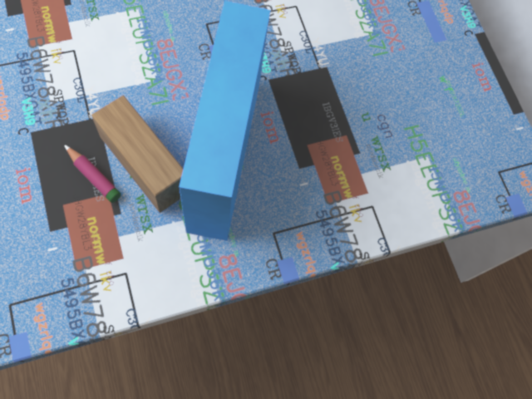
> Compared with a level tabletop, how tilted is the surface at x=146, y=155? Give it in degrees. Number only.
0
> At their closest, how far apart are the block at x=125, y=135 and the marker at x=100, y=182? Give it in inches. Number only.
0.8
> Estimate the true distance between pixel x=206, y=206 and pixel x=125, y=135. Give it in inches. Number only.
5.4
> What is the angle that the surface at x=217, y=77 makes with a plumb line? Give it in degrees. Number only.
90
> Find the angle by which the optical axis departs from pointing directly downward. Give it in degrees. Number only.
20
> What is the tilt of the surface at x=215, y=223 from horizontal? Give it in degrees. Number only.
90
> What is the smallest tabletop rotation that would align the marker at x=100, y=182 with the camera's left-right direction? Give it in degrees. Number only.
45
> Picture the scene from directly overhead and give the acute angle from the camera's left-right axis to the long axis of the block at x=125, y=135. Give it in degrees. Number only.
51
